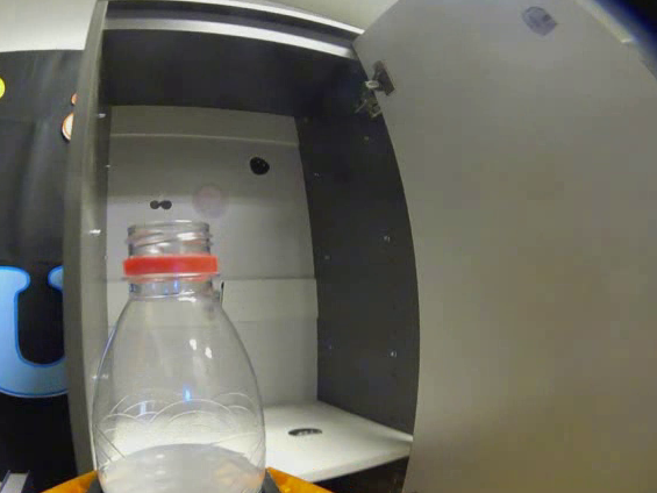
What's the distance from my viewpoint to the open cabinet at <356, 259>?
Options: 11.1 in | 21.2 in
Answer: 21.2 in
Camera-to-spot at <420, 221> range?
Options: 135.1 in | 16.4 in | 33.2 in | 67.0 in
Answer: 16.4 in
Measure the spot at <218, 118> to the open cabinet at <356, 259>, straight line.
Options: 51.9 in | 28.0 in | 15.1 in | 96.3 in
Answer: 15.1 in
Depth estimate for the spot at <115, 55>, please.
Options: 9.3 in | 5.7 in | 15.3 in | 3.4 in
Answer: 15.3 in
